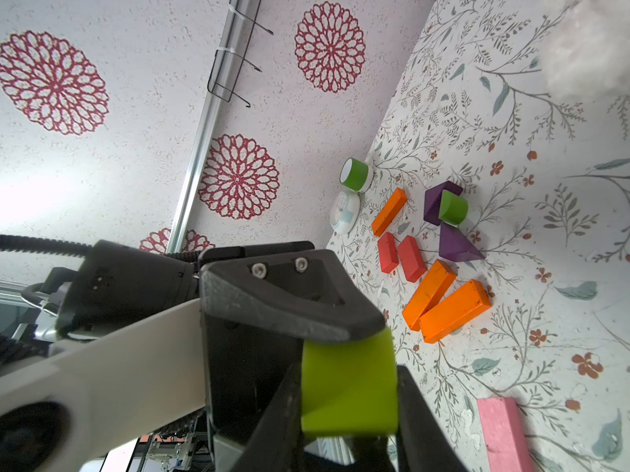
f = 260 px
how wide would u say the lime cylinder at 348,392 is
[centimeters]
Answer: 3.0 centimeters
